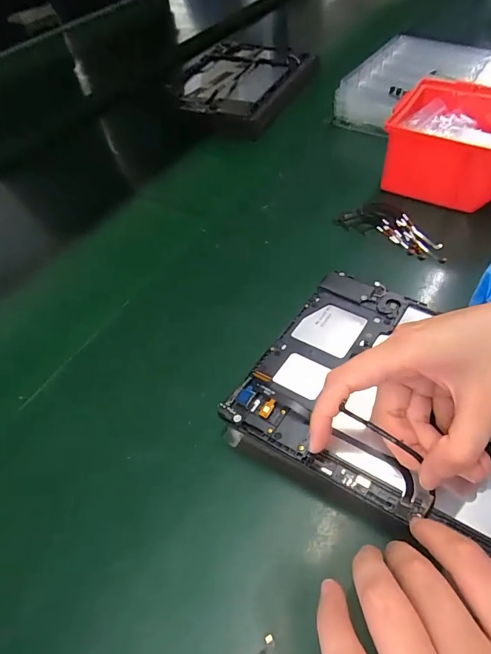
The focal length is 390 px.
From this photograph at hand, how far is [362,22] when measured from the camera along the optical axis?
1.025 meters

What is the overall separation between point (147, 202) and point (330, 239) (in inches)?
8.30

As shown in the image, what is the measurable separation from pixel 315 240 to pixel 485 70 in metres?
0.360

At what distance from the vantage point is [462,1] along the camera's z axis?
3.064ft

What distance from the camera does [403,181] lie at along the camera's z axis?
401mm

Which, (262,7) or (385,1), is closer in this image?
(262,7)

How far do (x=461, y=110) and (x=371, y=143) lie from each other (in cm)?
14.3

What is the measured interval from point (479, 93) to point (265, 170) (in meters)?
0.269

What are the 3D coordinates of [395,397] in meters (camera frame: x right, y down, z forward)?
(0.085, 0.041, 0.207)

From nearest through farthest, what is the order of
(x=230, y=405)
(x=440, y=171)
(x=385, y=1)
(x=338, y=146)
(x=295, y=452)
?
(x=295, y=452)
(x=230, y=405)
(x=440, y=171)
(x=338, y=146)
(x=385, y=1)

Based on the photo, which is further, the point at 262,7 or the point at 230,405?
the point at 262,7

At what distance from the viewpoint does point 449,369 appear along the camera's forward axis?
180 mm

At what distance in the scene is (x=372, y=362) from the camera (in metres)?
0.193

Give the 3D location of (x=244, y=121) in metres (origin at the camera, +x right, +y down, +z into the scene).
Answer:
(0.006, -0.251, 0.537)

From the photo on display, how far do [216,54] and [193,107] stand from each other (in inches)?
7.42

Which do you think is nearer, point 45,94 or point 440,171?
point 440,171

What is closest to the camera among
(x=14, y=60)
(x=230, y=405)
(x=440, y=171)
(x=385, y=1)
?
(x=230, y=405)

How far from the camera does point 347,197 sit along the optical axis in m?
0.594

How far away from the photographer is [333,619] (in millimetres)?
125

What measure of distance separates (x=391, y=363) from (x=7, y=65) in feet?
2.964

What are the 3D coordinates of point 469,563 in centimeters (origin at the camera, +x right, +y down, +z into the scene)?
(8.9, 9.4, 13.4)

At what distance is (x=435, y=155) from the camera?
36.8 centimetres

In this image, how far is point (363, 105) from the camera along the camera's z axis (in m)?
0.496
